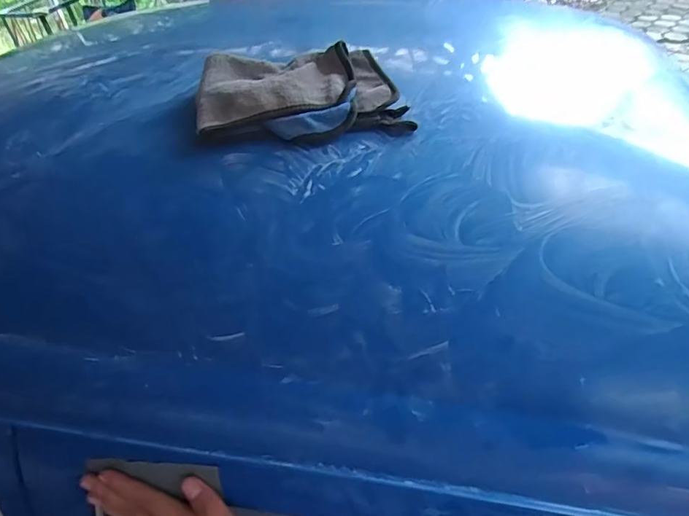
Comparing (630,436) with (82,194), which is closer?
(630,436)

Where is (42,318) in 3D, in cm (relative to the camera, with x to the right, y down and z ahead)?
(-25.9, 5.3, 38.7)

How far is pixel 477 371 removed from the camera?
0.34 meters

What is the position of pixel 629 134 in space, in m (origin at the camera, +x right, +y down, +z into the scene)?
(0.431, -0.188, 0.737)

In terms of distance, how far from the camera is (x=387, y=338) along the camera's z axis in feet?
1.17

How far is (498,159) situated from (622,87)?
43.9 centimetres

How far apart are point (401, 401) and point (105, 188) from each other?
1.081 ft

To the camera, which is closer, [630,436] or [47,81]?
[630,436]

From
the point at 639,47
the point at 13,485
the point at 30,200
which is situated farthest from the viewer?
the point at 639,47

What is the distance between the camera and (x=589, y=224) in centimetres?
40.9

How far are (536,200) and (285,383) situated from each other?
0.26 m

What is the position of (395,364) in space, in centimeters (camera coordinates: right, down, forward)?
(3.7, 8.0, 35.0)

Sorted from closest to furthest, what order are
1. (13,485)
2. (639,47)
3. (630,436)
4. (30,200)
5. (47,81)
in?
(630,436), (13,485), (30,200), (47,81), (639,47)

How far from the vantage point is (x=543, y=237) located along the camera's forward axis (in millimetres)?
394

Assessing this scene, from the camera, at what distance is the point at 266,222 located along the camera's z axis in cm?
40.4

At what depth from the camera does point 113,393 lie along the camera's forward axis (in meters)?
0.36

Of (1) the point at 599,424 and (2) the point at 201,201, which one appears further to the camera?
(2) the point at 201,201

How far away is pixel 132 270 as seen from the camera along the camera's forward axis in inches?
15.46

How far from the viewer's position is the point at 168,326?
37.3 cm

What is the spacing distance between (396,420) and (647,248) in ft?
0.82

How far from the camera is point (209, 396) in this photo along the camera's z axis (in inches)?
13.90

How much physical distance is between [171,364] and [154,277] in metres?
0.08

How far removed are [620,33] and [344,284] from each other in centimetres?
68.5
